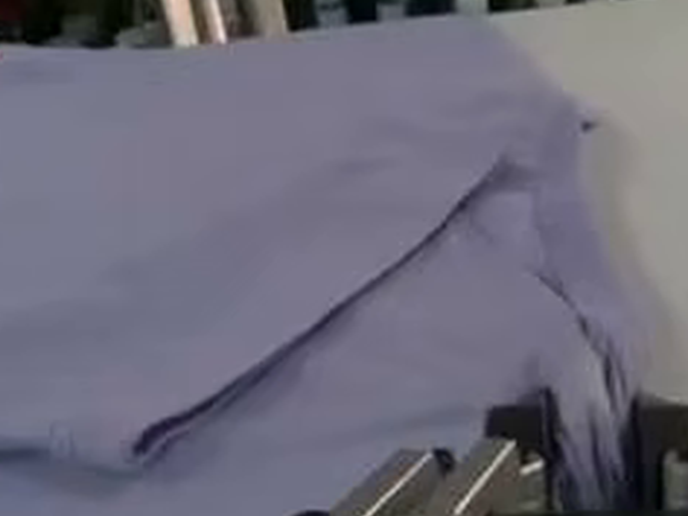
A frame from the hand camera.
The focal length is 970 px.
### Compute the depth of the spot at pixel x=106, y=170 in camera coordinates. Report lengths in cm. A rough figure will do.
roughly 36 cm

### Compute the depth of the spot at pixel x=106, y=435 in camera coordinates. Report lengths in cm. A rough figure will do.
roughly 27 cm

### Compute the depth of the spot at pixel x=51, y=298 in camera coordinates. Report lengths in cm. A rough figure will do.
roughly 30 cm

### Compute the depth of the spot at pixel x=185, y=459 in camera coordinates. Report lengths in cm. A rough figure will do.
roughly 27 cm

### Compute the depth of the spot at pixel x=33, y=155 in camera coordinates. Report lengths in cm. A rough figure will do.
roughly 38 cm

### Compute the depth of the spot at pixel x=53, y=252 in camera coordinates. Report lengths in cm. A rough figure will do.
roughly 32 cm

